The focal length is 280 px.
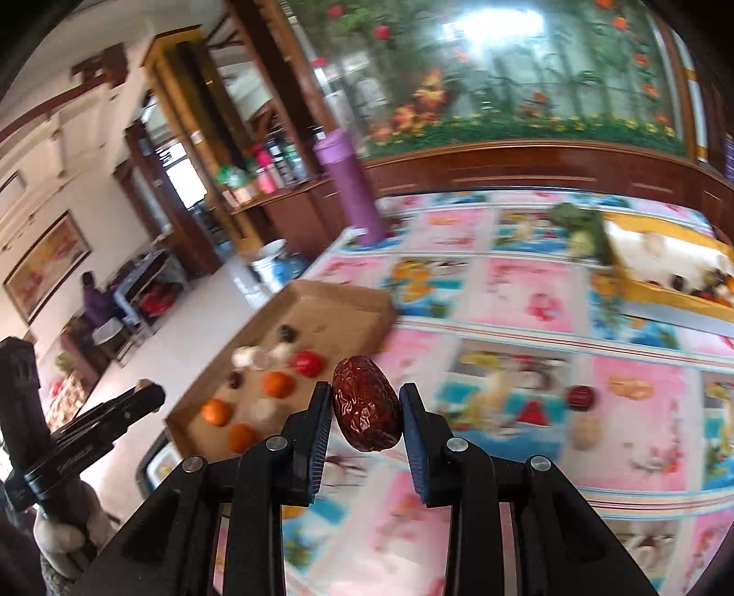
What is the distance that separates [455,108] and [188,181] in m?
4.307

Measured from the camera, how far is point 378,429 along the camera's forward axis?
99 millimetres

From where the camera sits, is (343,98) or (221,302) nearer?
(343,98)

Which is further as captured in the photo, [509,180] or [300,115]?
[300,115]

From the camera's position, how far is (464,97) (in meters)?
0.898

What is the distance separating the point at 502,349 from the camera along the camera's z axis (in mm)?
256

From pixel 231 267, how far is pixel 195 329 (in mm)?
1158

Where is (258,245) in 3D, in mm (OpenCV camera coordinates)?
(-836, -577, 2118)

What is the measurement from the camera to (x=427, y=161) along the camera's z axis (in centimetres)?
113.4

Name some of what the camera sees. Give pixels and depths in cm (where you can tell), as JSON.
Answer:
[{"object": "tray", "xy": [330, 302], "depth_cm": 41.3}, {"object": "person", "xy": [93, 300]}, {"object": "yellow-rimmed box", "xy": [661, 274]}, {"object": "wrinkled red date", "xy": [365, 404], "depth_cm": 10.5}]

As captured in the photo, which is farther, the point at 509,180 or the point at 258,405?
the point at 509,180

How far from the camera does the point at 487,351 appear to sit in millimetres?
261

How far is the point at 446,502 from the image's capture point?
6.4cm

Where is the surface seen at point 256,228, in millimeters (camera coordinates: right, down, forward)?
(-836, -699, 2040)

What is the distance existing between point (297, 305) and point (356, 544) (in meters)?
0.358

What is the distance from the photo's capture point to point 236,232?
2.145 meters

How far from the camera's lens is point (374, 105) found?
109.6 cm

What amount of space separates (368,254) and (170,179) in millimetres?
3682
